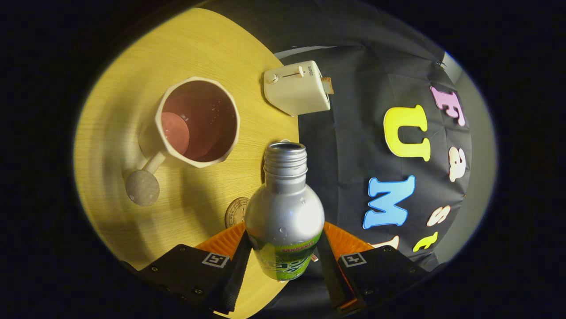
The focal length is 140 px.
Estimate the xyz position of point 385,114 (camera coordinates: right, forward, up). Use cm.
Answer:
(47.1, 53.5, 27.8)

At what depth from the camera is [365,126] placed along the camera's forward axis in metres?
0.58

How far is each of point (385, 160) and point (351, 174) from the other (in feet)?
0.61

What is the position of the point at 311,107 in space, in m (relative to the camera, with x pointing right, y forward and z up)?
(0.077, 0.413, 0.204)

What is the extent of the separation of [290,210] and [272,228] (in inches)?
0.72

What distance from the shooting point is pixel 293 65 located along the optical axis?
28.6 centimetres

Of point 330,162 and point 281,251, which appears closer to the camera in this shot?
point 281,251

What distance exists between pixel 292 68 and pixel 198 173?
340mm

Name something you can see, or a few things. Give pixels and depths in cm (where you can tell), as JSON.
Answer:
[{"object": "worktop", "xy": [132, 110]}, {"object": "round coaster", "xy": [235, 212], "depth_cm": 24.2}, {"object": "bottle", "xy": [284, 212], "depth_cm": 8.8}, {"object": "cream toaster", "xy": [297, 87], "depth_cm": 30.8}, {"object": "cup", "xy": [197, 122], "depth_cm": 14.1}]

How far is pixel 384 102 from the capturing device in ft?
1.73

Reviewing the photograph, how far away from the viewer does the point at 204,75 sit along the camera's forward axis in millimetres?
177

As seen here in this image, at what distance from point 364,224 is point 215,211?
0.71 metres

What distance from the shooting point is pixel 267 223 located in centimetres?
8.8

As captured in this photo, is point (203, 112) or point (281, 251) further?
point (203, 112)

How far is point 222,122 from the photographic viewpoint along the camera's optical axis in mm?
128

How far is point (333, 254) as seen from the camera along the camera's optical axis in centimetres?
7.8

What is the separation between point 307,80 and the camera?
11.34 inches

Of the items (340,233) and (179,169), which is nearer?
(340,233)
